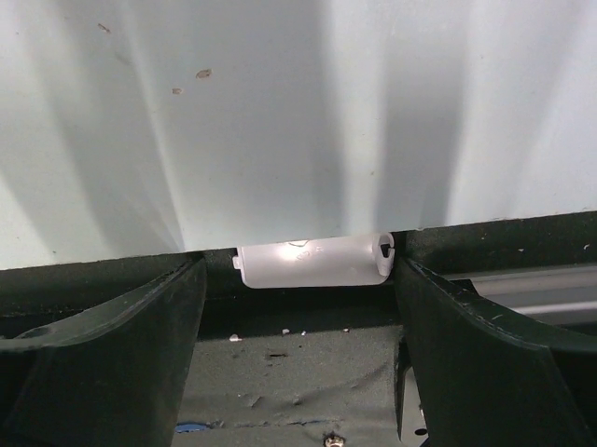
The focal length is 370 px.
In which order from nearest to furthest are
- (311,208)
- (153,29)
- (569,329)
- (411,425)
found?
(153,29), (311,208), (569,329), (411,425)

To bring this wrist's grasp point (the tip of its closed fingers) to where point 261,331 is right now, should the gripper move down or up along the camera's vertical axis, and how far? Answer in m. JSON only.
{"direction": "down", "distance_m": 0.025}

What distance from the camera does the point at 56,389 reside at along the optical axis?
58 mm

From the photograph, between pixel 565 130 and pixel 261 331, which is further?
pixel 261 331

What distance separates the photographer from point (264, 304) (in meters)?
0.148

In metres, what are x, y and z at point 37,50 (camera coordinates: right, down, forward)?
(-0.066, -0.043, 0.089)

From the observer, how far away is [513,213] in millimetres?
113

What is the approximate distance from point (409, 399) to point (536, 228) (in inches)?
3.37

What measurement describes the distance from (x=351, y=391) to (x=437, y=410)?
6.5 cm

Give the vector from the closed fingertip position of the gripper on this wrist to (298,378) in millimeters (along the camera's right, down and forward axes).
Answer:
(0, 49, 7)

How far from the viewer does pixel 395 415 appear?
168mm

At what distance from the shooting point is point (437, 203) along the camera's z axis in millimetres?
111

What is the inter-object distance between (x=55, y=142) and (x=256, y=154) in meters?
0.058

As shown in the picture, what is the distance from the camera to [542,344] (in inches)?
2.54

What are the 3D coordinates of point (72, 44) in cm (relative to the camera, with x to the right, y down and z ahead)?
(-5.6, -4.5, 8.8)

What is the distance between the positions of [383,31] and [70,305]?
0.501ft

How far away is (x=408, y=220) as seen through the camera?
11.5 cm

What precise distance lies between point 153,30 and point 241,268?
0.087 m

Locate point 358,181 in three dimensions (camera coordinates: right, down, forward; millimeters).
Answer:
(16, -13, 108)

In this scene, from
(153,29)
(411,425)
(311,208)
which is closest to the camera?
(153,29)

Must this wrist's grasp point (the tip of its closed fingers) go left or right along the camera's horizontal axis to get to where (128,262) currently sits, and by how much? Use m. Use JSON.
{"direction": "left", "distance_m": 0.063}

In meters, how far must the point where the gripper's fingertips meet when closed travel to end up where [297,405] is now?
0.068

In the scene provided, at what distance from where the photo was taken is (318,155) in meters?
0.103

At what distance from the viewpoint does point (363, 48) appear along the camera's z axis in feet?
0.287

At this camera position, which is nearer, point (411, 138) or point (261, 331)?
point (411, 138)

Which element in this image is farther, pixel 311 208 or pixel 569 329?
pixel 569 329

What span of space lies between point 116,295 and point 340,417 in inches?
4.48
